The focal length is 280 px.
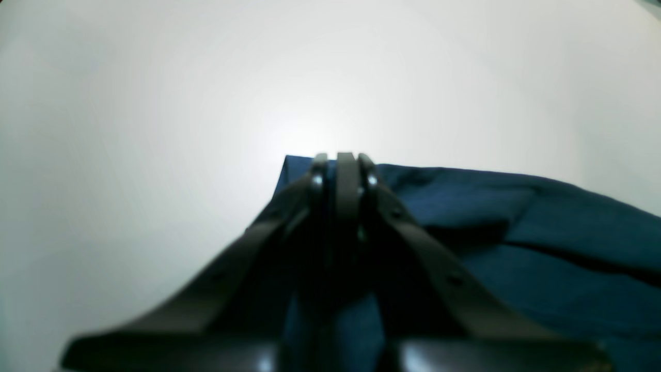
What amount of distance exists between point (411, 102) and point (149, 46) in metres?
0.229

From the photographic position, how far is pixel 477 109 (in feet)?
0.807

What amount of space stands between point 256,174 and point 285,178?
0.020 m

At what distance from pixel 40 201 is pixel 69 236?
3.5 cm

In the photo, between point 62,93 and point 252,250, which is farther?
point 62,93

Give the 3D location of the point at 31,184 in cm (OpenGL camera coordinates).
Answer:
(-20.1, 0.3, -18.1)

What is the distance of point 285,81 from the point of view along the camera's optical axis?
23.7cm

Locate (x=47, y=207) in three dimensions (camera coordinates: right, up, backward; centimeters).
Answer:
(-18.4, -1.2, -17.6)

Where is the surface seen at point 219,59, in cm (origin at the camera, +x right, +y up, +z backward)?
(-10.0, 11.1, -24.0)

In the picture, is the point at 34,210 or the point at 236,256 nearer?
the point at 236,256

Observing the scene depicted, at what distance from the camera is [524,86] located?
26.3 cm

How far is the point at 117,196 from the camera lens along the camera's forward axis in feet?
0.604

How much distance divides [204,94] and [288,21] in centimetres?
11.3

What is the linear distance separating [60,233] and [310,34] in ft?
0.801

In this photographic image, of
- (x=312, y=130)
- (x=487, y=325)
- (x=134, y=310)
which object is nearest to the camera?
(x=487, y=325)

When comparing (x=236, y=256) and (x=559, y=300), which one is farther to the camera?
(x=559, y=300)

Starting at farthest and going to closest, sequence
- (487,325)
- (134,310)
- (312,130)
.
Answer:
(312,130), (134,310), (487,325)

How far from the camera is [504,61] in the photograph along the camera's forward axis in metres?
0.274

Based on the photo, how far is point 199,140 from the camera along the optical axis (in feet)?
0.677

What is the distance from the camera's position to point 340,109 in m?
0.231

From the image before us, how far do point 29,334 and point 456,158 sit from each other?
0.292 m

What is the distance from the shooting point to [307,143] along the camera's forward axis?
0.215 meters

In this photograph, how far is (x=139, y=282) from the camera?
16.5cm
